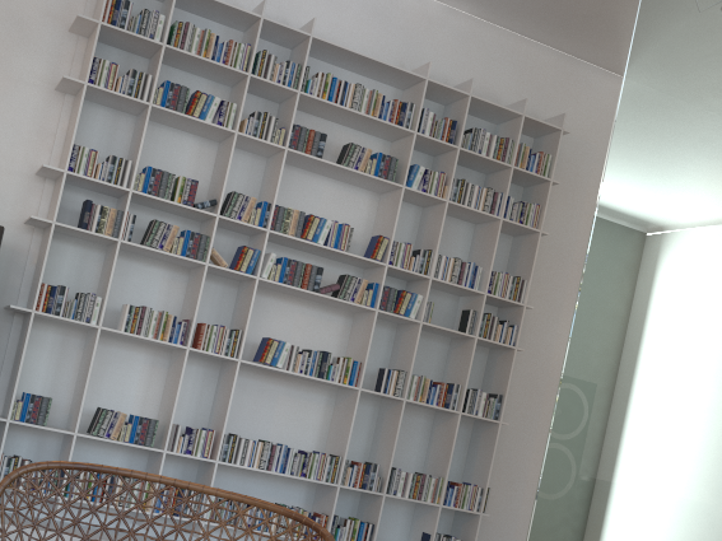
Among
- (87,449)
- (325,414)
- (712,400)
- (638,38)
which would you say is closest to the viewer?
(712,400)

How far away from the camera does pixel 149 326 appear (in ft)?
13.9

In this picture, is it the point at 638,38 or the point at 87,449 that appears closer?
the point at 638,38

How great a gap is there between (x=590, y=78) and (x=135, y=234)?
2.24m

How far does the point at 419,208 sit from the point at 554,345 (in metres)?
0.91

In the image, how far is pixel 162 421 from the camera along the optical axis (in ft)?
14.2

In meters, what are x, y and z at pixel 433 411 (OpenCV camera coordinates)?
(0.32, 0.62, 4.89)

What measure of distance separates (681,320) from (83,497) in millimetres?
1217

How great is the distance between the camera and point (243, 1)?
4.67 metres

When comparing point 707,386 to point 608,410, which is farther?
point 608,410

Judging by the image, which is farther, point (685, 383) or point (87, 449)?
point (87, 449)

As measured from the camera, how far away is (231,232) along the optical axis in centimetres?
459

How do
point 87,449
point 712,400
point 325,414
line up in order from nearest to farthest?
point 712,400
point 87,449
point 325,414

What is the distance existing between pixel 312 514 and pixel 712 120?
281 centimetres

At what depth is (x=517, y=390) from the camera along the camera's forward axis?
505 cm

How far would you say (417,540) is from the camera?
15.5ft

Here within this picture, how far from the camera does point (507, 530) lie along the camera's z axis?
5.00 metres

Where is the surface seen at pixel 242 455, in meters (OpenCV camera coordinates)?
(-0.46, 0.72, 4.34)

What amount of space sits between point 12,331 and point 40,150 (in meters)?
0.68

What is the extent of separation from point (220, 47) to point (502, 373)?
1.77 m

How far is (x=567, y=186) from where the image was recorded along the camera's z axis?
5213mm

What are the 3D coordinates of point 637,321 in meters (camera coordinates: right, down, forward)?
(0.58, 0.11, 2.36)

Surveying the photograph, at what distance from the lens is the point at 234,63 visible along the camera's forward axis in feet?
14.5
